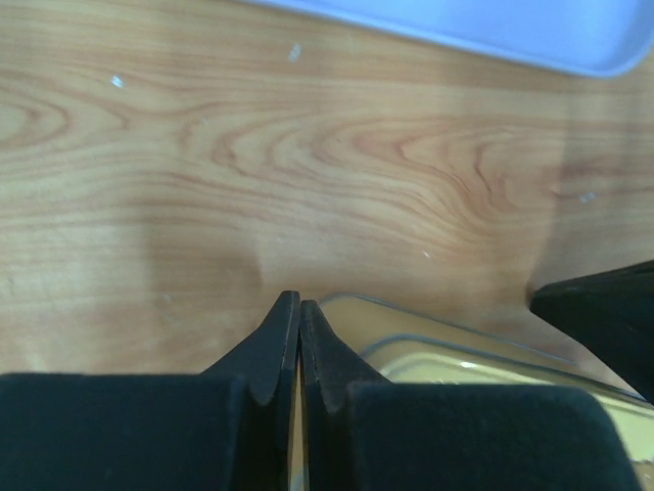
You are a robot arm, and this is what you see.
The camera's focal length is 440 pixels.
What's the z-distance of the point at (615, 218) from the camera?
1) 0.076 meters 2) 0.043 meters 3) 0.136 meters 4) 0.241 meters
4) 0.241 meters

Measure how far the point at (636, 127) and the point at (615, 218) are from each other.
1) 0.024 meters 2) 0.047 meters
2) 0.047 meters

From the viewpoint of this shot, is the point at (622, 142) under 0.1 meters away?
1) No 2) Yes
1) No

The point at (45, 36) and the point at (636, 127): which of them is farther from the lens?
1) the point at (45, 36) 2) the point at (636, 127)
2) the point at (636, 127)

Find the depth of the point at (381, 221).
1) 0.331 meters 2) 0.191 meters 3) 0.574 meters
2) 0.191 meters

